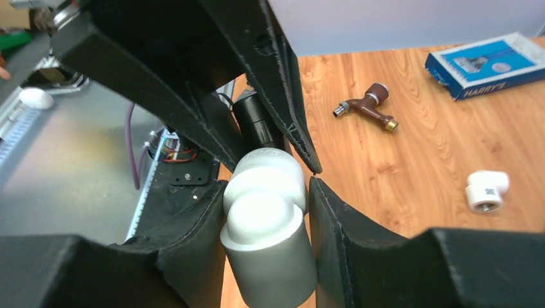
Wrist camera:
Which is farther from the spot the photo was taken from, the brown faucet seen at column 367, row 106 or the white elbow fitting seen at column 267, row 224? brown faucet
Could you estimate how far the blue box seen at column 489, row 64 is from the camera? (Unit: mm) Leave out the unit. 516
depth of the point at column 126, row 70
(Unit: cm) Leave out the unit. 10.7
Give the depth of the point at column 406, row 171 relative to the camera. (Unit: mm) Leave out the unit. 442
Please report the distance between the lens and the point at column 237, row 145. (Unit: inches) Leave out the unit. 6.1
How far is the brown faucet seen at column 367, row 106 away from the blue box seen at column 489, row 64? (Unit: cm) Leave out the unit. 25.1
